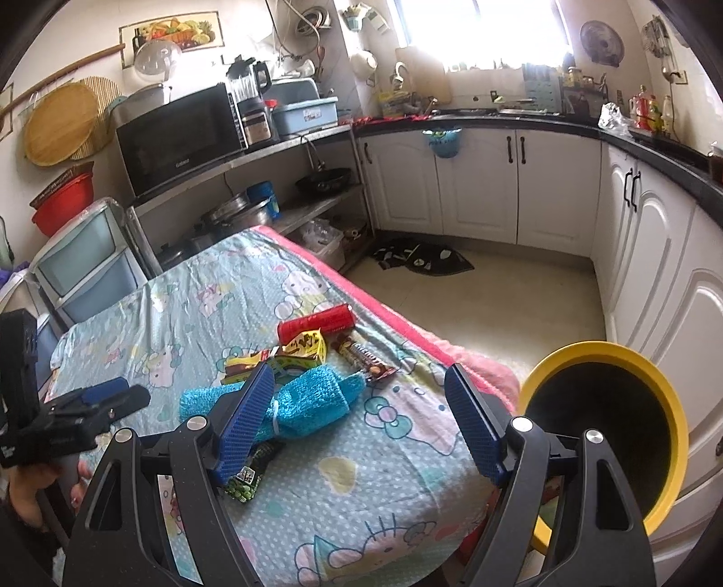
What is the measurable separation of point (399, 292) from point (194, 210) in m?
1.08

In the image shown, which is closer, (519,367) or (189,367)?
(189,367)

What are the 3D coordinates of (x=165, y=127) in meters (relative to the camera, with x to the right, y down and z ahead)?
(-0.605, -0.529, 0.584)

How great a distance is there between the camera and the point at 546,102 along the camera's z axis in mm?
1018

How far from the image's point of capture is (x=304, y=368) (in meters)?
0.28

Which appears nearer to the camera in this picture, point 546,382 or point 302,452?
point 302,452

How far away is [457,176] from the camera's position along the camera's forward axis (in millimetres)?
1219

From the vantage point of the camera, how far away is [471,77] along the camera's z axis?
1.23 metres

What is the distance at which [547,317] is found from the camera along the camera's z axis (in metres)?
0.96

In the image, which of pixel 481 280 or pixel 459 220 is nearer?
pixel 481 280

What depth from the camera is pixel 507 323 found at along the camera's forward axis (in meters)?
1.01

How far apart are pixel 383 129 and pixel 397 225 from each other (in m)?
0.57

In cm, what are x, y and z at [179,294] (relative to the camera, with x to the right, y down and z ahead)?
(-39.2, -0.6, 51.5)

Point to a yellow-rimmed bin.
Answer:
(601, 414)

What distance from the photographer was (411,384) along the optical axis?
249 millimetres

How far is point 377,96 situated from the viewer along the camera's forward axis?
1.57 meters

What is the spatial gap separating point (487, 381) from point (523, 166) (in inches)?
46.83

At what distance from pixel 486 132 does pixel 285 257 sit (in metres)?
1.09
